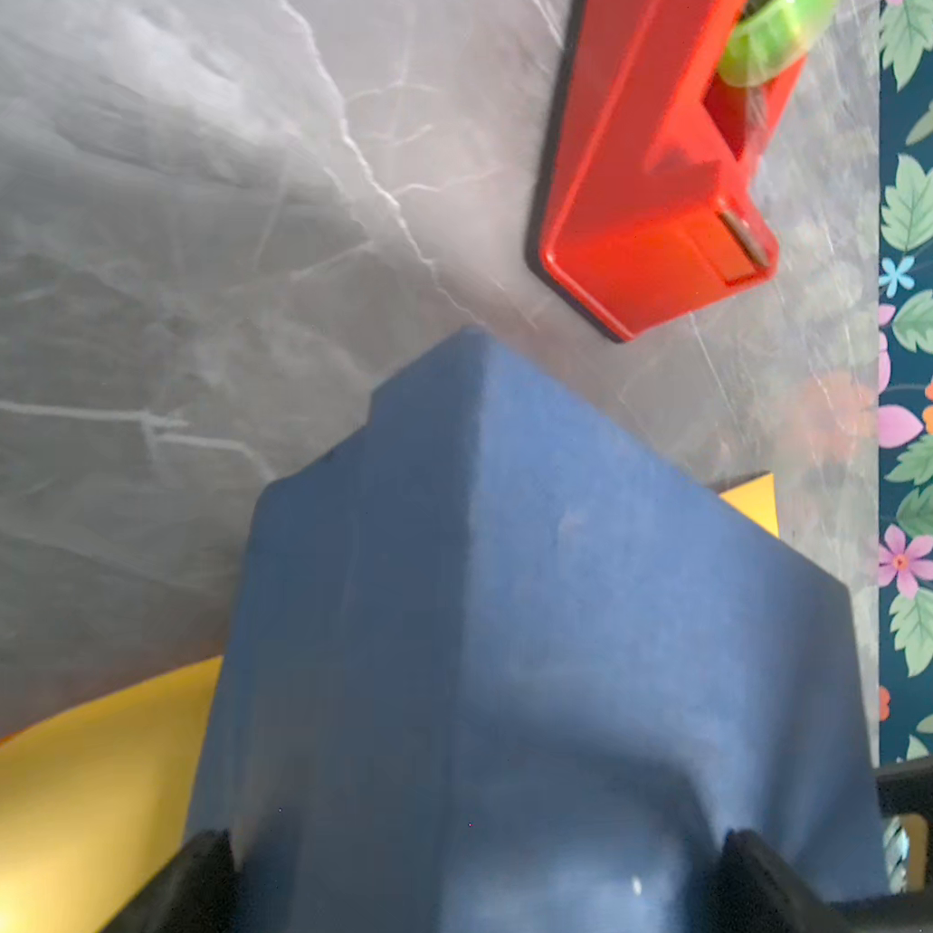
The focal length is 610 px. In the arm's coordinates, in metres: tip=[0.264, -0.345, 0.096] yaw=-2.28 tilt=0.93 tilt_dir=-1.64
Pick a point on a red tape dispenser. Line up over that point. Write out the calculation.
Red tape dispenser: at (654, 239)
Spot straight below the gripper: (492, 861)
Gap right in the picture ≈ 0.105 m
Gap up in the picture ≈ 0.137 m
Picture right, in the arm's axes = (cos(yaw), sin(yaw)) = (cos(-2.28), sin(-2.28)) = (-0.651, -0.759)
Picture up, in the arm's axes = (-sin(yaw), cos(yaw)) = (0.759, -0.651)
Move = gap right * picture right + gap up * picture up = 0.105 * (-0.651, -0.759) + 0.137 * (0.759, -0.651) = (0.036, -0.169) m
New position = tip + move = (0.264, -0.345) + (0.036, -0.169) = (0.300, -0.514) m
Length of the move = sqrt(0.036^2 + (-0.169)^2) = 0.173 m
Lined up before the move (within 0.02 m)? 0.173 >= 0.02, so no
